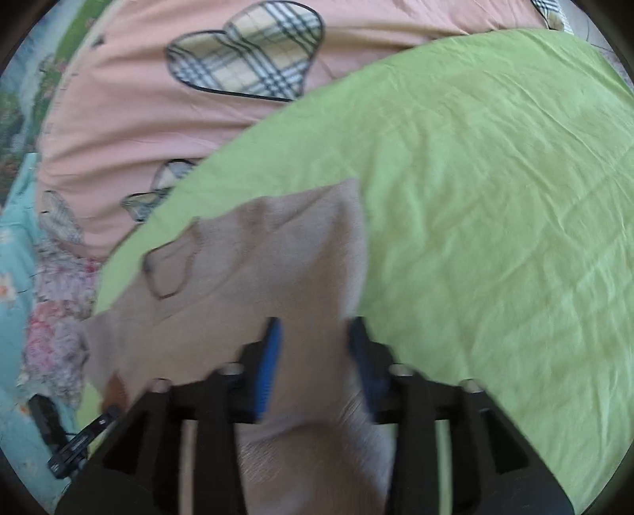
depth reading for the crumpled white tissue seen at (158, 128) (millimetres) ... No crumpled white tissue in this image
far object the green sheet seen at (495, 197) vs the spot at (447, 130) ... spot at (447, 130)
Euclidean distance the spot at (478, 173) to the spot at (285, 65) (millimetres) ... 270
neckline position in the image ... (170, 265)
